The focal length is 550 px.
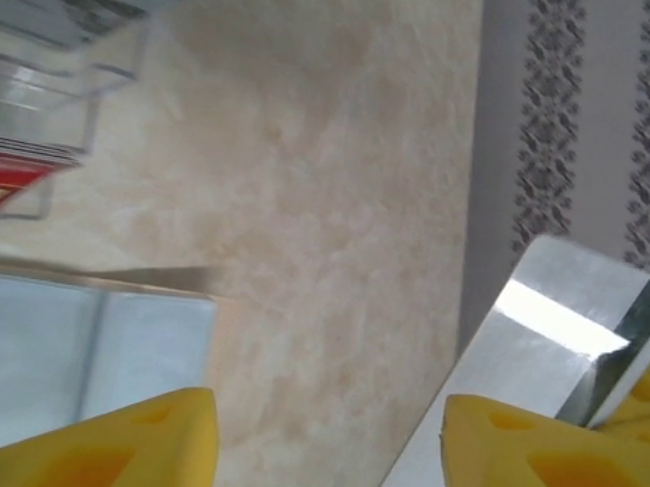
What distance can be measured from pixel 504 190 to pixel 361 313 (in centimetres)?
33.9

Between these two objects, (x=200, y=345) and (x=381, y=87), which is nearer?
(x=200, y=345)

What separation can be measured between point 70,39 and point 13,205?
82mm

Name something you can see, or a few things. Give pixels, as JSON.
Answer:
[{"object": "clear plastic compartment tray", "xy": [97, 86]}]

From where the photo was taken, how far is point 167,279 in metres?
0.293

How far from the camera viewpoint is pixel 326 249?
418 millimetres

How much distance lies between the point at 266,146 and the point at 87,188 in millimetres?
127

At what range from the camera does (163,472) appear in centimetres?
6.8

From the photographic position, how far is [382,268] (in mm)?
499

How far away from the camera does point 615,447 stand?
0.235 ft

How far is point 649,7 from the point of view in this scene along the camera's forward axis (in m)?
0.628

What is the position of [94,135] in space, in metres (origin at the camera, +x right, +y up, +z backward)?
(-0.104, 0.049, -0.248)

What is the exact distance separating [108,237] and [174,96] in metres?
0.081

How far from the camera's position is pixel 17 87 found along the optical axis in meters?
0.214

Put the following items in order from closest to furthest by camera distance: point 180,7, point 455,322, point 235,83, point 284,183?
point 180,7
point 235,83
point 284,183
point 455,322

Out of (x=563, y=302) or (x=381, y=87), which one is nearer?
(x=563, y=302)

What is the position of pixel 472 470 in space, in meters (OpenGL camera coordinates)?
(0.020, -0.031, -0.078)

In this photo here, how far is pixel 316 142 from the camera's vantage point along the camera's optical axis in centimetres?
39.3
